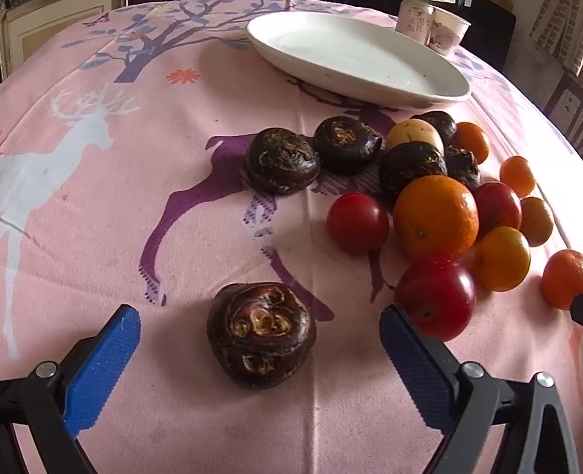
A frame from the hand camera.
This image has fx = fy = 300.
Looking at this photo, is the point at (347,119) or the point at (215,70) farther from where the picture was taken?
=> The point at (215,70)
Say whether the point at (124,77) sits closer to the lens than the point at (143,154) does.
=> No
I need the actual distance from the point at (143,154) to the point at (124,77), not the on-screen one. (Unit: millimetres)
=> 136 mm
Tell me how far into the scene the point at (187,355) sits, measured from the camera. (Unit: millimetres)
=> 110 mm
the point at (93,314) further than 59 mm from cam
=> Yes
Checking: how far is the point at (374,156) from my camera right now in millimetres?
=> 183 mm
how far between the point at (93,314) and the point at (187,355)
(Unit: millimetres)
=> 49 mm
